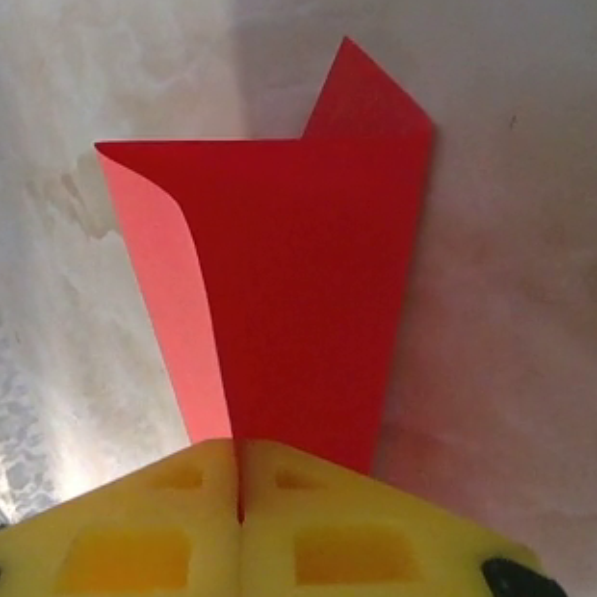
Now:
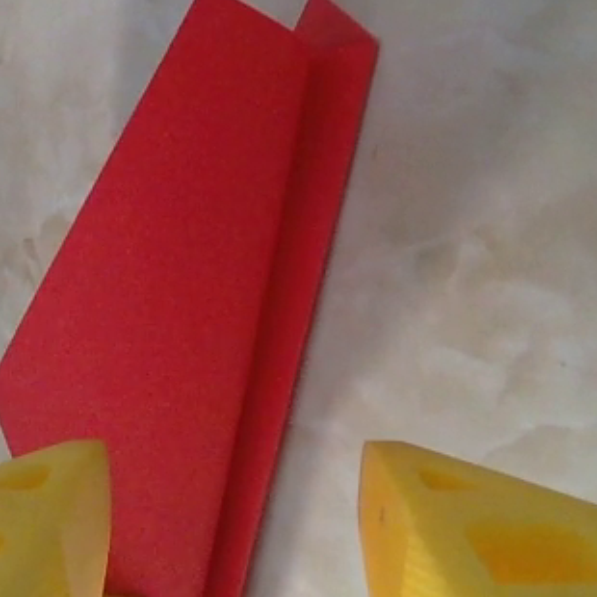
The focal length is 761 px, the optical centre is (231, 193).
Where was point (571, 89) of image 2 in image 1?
out of view
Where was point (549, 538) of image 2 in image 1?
on the gripper
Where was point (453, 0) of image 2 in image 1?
out of view
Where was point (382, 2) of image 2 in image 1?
out of view
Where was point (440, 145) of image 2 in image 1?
out of view
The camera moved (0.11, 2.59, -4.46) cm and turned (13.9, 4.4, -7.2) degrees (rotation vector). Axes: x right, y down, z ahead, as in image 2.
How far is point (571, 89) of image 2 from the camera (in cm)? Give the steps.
Match in image 1: out of view, so can't triangulate
Depth by eye ≈ 11.3 cm
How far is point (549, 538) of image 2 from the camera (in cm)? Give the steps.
Match in image 1: it moves with the camera, so can't triangulate
Depth by eye ≈ 7.1 cm
